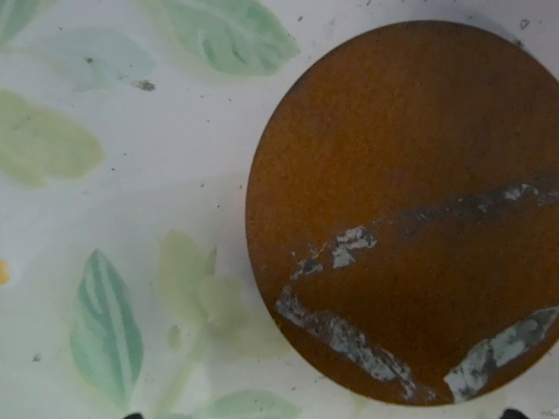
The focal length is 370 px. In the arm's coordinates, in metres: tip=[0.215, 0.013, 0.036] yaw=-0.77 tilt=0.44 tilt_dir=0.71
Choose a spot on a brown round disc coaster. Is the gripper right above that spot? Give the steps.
Brown round disc coaster: at (426, 187)
Going straight down, the gripper lands at: (320, 373)
Error right in the picture ≈ 0.033 m
Error up in the picture ≈ 0.055 m
Picture right, in the arm's axes = (cos(yaw), sin(yaw)) = (cos(-0.77), sin(-0.77)) = (0.718, -0.696)
Picture up, in the arm's axes = (-sin(yaw), cos(yaw)) = (0.696, 0.718)
Move = error right × picture right + error up × picture up = 0.033 × (0.718, -0.696) + 0.055 × (0.696, 0.718) = (0.062, 0.017) m
New position = tip + move = (0.215, 0.013) + (0.062, 0.017) = (0.277, 0.030) m
Length of the move = √(0.062² + 0.017²) = 0.064 m
Lined up (within 0.02 m)? 0.064 ≥ 0.02, so no
